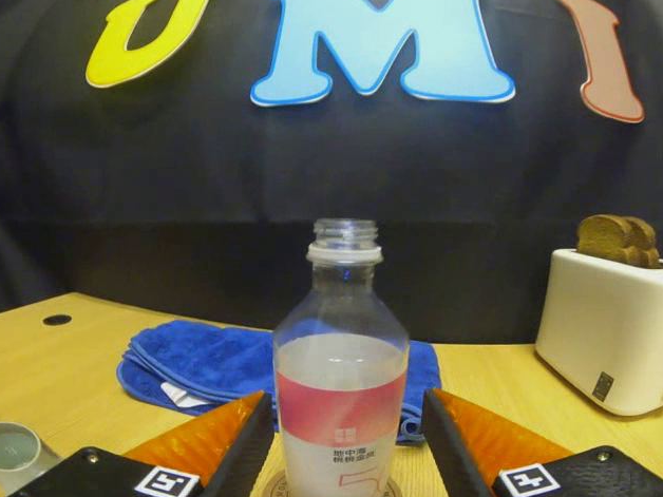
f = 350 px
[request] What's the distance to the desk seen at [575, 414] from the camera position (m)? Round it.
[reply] about 0.23 meters
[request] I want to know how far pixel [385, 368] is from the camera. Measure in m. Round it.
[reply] about 0.11 meters
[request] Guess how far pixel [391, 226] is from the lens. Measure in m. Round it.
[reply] about 0.42 meters
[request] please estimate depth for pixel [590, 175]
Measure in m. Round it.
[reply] about 0.36 meters
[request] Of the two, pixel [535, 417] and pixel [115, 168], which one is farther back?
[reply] pixel [115, 168]
